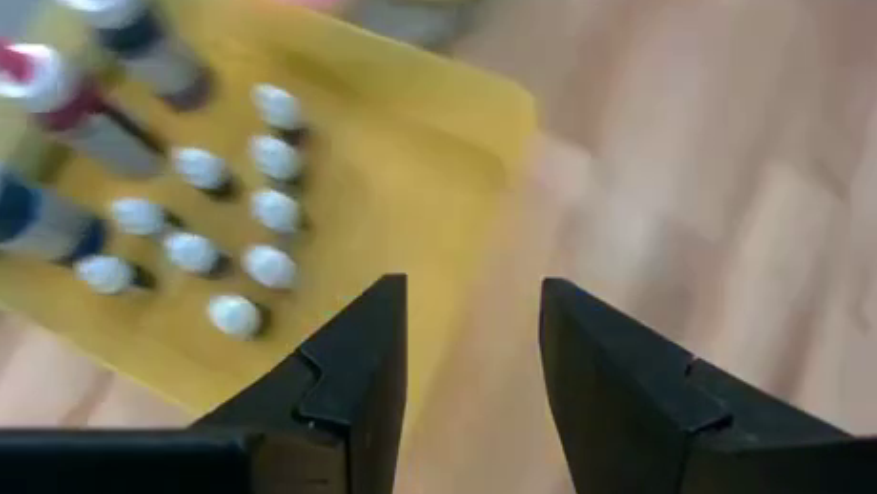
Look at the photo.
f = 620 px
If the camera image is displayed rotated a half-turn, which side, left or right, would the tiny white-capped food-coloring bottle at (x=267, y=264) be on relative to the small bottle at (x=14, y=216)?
Left
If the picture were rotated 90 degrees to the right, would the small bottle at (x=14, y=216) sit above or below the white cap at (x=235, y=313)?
Above
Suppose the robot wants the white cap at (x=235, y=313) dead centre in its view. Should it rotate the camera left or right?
Left
